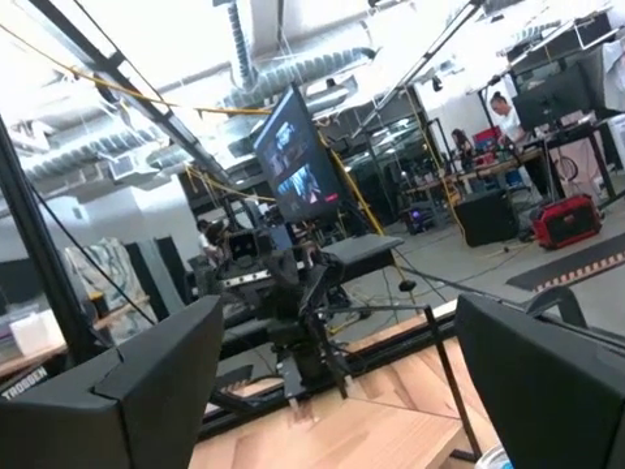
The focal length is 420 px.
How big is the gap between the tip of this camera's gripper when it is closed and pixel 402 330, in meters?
0.820

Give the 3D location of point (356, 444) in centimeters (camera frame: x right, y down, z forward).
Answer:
(5.1, 24.5, 48.7)

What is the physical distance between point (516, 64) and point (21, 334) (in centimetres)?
562.3

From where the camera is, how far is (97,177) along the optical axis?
16.050 ft

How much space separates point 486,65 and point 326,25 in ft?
7.073

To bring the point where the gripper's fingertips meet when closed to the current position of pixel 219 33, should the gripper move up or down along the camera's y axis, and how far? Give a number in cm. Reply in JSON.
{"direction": "up", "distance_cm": 199.0}

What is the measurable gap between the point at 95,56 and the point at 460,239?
4362 mm

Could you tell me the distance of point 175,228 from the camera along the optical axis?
5162 millimetres

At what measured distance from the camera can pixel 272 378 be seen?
906 mm

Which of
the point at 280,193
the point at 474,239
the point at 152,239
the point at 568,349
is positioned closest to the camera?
the point at 568,349

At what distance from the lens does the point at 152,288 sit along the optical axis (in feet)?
16.672

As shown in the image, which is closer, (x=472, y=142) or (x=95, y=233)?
(x=95, y=233)

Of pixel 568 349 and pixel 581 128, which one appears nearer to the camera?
pixel 568 349

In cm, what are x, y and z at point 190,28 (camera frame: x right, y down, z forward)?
(-114.0, -192.9, 391.0)

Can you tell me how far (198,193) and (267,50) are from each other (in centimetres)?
185.7

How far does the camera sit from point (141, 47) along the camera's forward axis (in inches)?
151.82

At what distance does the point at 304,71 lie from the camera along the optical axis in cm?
482.5

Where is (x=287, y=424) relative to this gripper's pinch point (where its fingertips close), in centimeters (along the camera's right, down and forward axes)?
(-5.1, 29.7, 58.7)

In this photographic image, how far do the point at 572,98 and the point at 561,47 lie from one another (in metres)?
1.418

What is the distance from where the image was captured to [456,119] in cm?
539.7

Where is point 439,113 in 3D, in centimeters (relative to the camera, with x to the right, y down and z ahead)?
(162.2, -154.0, 542.3)

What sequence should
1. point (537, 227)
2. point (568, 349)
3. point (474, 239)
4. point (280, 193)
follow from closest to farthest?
point (568, 349) < point (280, 193) < point (537, 227) < point (474, 239)

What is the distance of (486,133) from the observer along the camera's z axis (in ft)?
17.005

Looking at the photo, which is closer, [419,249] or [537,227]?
[537,227]

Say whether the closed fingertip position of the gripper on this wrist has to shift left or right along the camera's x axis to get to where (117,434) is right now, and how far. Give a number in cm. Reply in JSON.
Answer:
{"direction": "left", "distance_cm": 3.5}

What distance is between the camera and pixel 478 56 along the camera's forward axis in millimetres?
5314

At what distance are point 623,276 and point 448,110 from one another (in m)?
3.216
